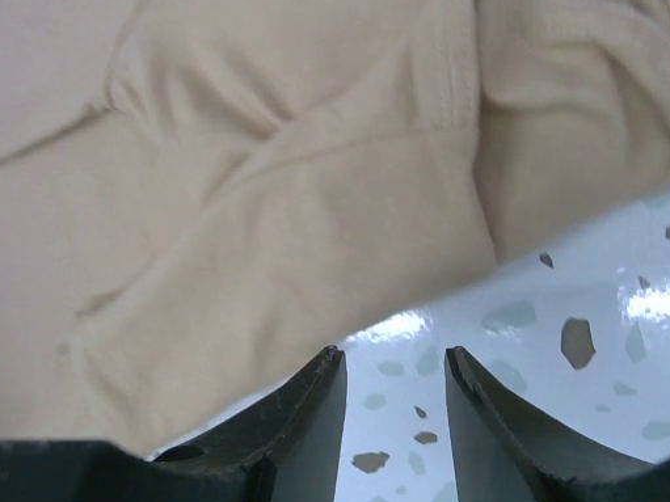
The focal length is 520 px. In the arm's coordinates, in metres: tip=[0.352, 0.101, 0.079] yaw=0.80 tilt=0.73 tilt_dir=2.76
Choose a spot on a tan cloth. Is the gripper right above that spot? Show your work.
Tan cloth: pixel (304, 156)
Going straight down, the gripper lands at: (444, 309)
Offset right in the picture ≈ -0.045 m
Offset up in the picture ≈ 0.059 m
Picture right, in the arm's axes = (cos(yaw), sin(yaw)) = (cos(0.80), sin(0.80)) = (0.697, 0.717)
Picture up, in the arm's axes = (-sin(yaw), cos(yaw)) = (-0.717, 0.697)
Move = offset right · picture right + offset up · picture up = -0.045 · (0.697, 0.717) + 0.059 · (-0.717, 0.697) = (-0.074, 0.009) m
Target = tip + move = (0.352, 0.101) + (-0.074, 0.009) = (0.278, 0.110) m
Length of the move = √((-0.074)² + 0.009²) = 0.075 m
Lined up (within 0.02 m)? 0.075 ≥ 0.02, so no
